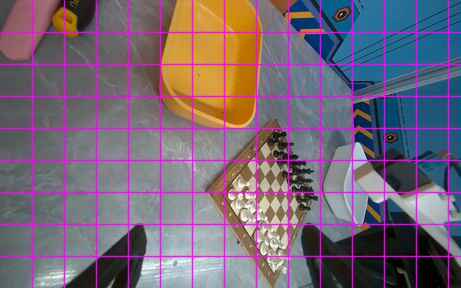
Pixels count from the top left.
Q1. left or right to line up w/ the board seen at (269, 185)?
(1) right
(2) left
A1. (1)

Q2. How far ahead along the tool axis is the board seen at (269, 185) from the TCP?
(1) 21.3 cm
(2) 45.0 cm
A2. (1)

